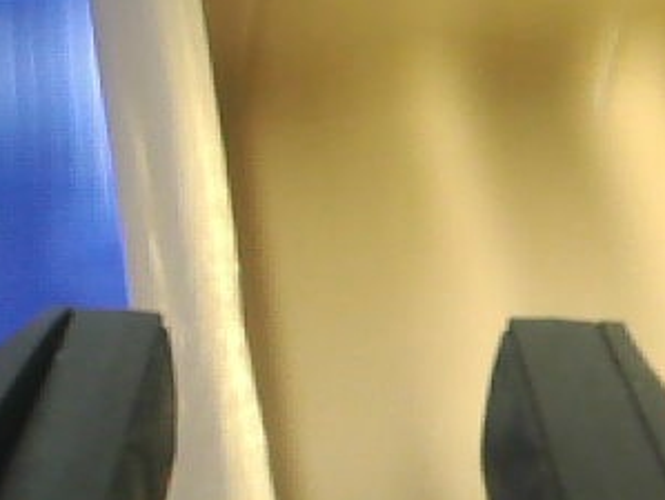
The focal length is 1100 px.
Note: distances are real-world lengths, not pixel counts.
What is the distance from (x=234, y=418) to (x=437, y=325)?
24.0cm

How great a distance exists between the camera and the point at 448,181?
1.389 ft

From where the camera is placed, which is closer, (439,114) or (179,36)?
(179,36)

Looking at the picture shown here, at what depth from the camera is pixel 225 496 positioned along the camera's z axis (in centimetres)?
16.7

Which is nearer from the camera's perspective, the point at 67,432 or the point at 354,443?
the point at 67,432

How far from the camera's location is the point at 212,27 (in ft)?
1.279

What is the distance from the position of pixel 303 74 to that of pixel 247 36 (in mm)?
35

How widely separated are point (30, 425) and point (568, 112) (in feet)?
1.226

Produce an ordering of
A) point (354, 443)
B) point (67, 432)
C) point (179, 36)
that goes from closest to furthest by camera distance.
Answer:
point (67, 432) < point (179, 36) < point (354, 443)

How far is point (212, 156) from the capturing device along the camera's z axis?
17.8 centimetres

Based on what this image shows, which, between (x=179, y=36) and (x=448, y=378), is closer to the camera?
(x=179, y=36)

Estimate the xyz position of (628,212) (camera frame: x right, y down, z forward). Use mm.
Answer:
(113, -15, 424)

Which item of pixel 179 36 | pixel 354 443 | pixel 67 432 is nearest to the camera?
pixel 67 432

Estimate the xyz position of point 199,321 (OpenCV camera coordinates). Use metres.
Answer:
(-0.021, 0.011, 0.174)

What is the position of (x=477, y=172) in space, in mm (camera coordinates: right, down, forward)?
(56, -30, 427)

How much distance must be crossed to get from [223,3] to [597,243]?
16.5cm

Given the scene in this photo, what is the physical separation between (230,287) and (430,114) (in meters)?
0.277

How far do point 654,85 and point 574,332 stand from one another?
0.362 m

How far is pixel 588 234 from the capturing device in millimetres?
418

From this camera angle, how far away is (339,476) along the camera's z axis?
1.203 feet

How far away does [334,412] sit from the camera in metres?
0.377

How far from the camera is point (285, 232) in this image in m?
0.409

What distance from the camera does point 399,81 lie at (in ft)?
1.427
